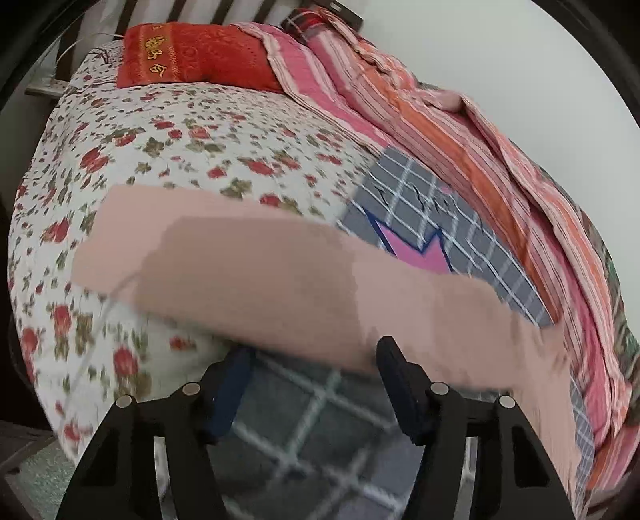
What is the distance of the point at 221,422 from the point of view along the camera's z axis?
66mm

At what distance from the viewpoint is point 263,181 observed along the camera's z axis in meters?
0.17

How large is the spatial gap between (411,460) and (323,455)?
0.05 meters

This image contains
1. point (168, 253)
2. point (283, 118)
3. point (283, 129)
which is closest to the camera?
point (168, 253)

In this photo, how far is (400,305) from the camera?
0.498ft

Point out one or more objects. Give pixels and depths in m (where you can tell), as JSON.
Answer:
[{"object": "floral sheet", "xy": [179, 139], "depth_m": 0.164}, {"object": "red pillow", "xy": [192, 52]}]

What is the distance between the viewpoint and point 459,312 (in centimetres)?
17.5

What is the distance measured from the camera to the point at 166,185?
135 mm

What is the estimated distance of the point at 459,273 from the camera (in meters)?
0.25

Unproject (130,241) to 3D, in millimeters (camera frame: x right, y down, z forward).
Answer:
(-104, -21, 108)

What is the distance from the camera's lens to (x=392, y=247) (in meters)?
0.20

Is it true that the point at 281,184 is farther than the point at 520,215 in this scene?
No

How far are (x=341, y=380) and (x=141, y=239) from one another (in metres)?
0.13

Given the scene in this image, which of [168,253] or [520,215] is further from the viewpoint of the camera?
[520,215]

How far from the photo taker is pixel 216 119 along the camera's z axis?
0.679 feet

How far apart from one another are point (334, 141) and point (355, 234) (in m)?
0.21

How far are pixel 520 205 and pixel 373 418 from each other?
449 millimetres

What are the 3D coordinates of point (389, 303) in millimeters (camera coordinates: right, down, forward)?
(45, 16, 148)
